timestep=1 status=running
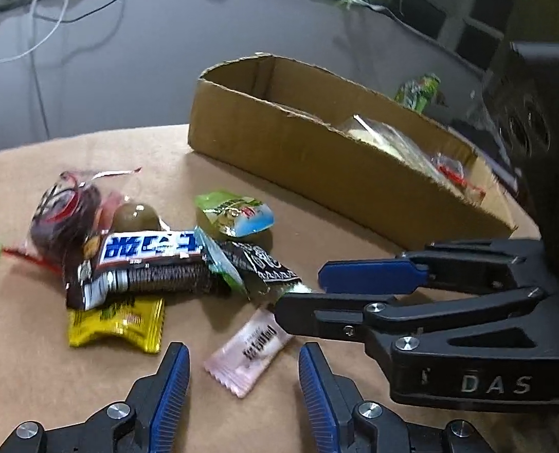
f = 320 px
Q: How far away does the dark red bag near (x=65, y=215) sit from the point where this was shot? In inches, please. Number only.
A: 4.8
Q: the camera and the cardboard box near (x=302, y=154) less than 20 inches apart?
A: Yes
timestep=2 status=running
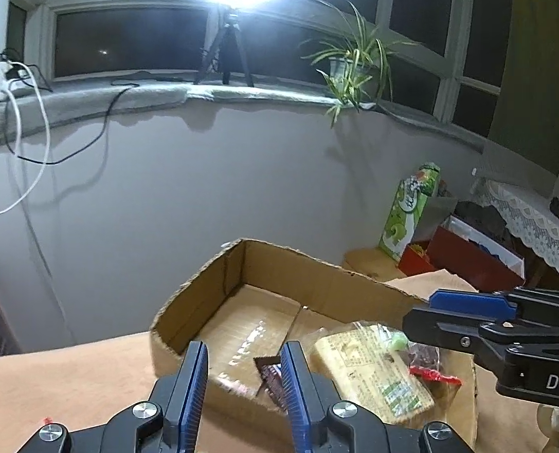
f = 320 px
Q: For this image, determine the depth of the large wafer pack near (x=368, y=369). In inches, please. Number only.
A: 8.9
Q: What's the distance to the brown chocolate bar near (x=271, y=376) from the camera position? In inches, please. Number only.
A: 9.0
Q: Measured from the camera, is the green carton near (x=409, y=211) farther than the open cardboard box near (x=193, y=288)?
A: Yes
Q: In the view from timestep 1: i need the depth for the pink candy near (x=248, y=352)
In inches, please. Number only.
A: 5.2
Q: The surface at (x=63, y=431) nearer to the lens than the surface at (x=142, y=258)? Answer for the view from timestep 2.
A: Yes
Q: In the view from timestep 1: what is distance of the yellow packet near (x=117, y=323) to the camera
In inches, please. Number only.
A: 4.5
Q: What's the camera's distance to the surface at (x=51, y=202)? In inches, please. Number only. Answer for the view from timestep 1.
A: 4.8
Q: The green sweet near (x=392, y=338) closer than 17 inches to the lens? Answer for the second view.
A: Yes
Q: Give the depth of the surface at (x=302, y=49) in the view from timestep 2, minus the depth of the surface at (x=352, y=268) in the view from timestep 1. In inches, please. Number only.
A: 46.6
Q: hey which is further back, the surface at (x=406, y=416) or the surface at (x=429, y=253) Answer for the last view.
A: surface at (x=429, y=253)
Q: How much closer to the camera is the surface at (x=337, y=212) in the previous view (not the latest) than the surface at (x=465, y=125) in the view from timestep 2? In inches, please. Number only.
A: 64.7
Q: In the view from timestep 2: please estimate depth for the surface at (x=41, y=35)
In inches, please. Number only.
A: 30.6
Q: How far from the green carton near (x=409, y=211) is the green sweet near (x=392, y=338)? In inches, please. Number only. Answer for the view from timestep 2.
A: 28.5
